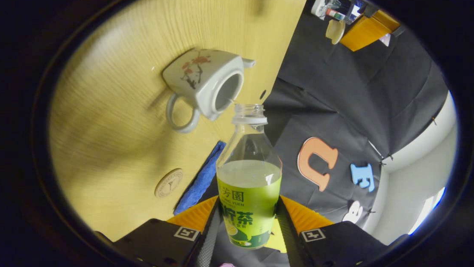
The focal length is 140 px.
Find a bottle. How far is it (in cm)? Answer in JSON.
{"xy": [249, 165], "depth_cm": 10.4}
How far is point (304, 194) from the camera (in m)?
0.68
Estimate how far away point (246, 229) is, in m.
0.10
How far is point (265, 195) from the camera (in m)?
0.10
